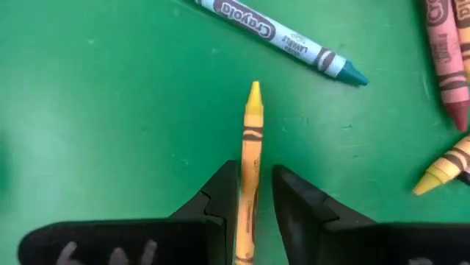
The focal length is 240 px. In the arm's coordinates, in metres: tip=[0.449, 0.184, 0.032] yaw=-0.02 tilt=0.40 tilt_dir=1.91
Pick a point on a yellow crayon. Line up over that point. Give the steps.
Yellow crayon: pixel (251, 147)
Going straight down, the gripper lands at: (260, 174)
Error right in the image ≈ -0.003 m
Error up in the image ≈ 0.012 m
Image right, in the arm's axes = (cos(yaw), sin(yaw)) = (cos(-0.02), sin(-0.02)) = (1.000, -0.020)
Image up, in the arm's axes = (-sin(yaw), cos(yaw)) = (0.020, 1.000)
Move = error right × image right + error up × image up = -0.003 × (1.000, -0.020) + 0.012 × (0.020, 1.000) = (-0.003, 0.012) m
Goal = tip + move = (0.449, 0.184) + (-0.003, 0.012) = (0.446, 0.196) m
Distance to move = √((-0.003)² + 0.012²) = 0.012 m
Lined up to begin with (within 0.02 m)? 0.012 < 0.02, so yes
